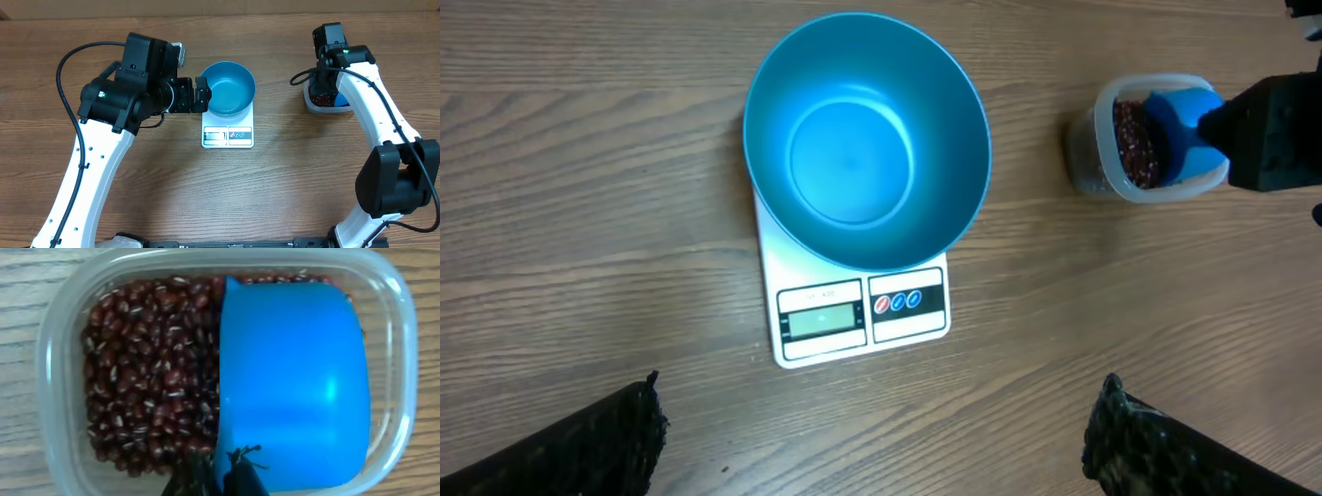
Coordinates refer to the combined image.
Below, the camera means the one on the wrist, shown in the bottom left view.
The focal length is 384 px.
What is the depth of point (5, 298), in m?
0.19
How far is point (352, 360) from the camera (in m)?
0.12
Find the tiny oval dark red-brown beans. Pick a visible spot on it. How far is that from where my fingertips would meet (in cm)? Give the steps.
Where the fingertips would meet: pixel (224, 475), depth ~ 9.5 cm
Tiny oval dark red-brown beans: pixel (146, 379), depth ~ 16.2 cm
Forward = object depth - fingertip depth = 16.2 - 9.5 = 6.7 cm
Right of the fingertips ~ -3.3 cm
Down from the fingertips ~ -1.6 cm
Straight-line distance = sqrt(forward**2 + right**2 + down**2) = sqrt(6.7**2 + (-3.3)**2 + (-1.6)**2) = 7.6 cm
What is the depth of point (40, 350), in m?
0.13
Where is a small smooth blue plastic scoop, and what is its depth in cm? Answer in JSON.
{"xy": [294, 384], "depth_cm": 11.5}
